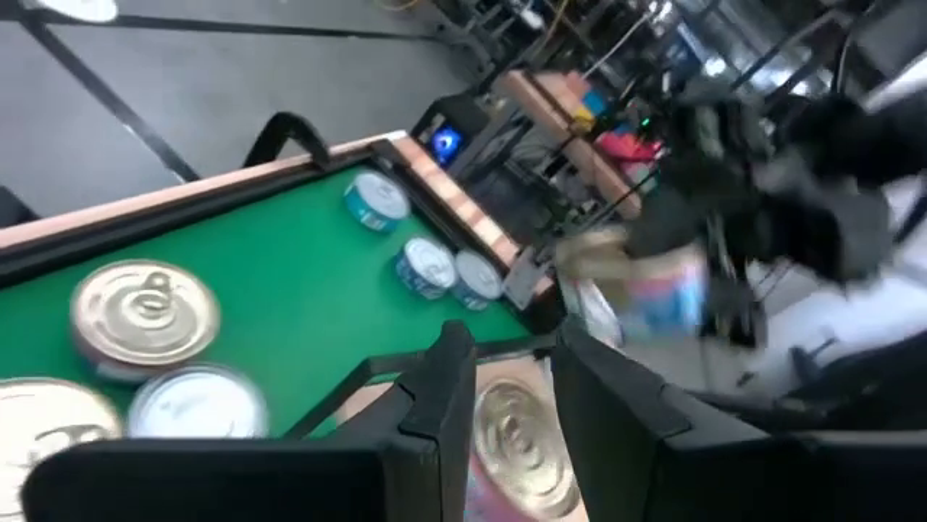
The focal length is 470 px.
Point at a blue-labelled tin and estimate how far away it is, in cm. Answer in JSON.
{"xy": [374, 196], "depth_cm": 63.0}
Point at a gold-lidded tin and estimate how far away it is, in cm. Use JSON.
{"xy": [60, 415], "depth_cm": 26.1}
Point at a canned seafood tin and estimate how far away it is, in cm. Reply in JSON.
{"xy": [142, 306], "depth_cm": 33.1}
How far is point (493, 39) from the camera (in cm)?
462.3
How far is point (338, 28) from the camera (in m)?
3.248
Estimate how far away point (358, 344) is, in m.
0.496
